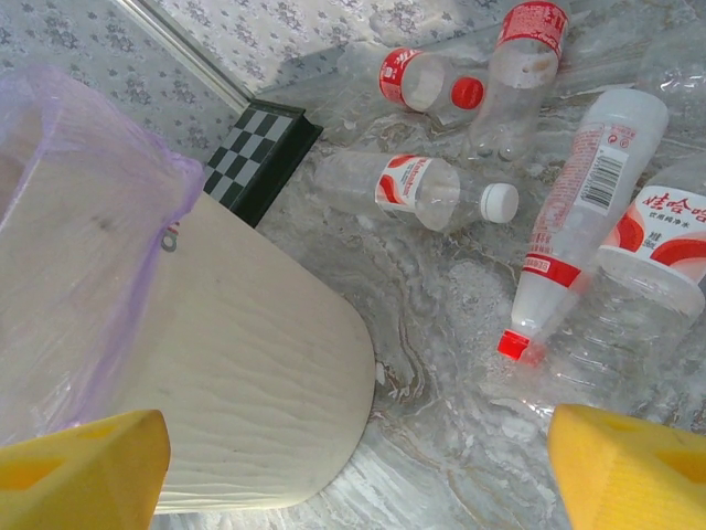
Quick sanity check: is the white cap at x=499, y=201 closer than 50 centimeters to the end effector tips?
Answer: Yes
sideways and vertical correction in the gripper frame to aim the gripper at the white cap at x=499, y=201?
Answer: 11.5 centimeters right / 2.8 centimeters down
